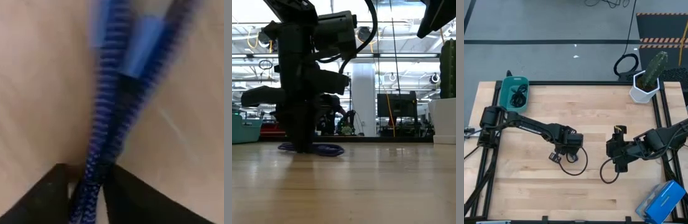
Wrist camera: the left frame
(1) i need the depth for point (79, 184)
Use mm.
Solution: 92 millimeters.
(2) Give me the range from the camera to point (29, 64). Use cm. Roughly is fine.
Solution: 8 centimeters.
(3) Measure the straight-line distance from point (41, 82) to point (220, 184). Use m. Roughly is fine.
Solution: 0.06 meters.
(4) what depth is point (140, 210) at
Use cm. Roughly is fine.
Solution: 7 centimeters.
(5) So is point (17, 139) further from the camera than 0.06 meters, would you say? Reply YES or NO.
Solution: YES.
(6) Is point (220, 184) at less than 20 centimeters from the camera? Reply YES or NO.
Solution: YES.
